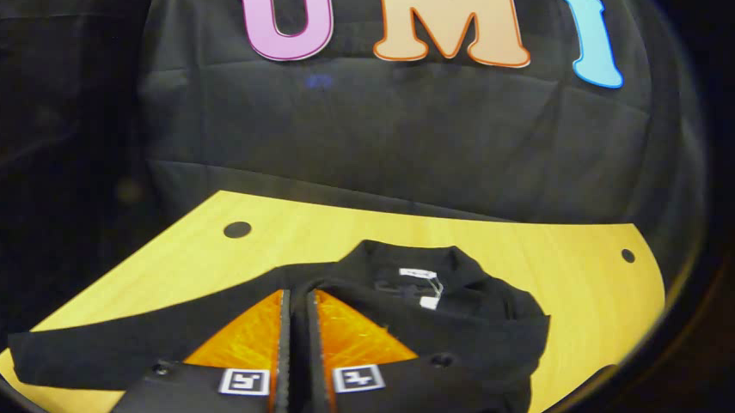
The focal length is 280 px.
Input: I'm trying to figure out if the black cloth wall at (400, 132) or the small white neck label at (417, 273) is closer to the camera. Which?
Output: The small white neck label.
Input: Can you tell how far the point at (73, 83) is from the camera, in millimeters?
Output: 396 mm.
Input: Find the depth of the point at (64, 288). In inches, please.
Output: 21.0 in.
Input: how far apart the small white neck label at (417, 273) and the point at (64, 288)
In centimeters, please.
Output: 117.9 cm.
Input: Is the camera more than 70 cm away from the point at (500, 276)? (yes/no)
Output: No.
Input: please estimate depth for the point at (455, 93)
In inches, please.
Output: 22.6 in.
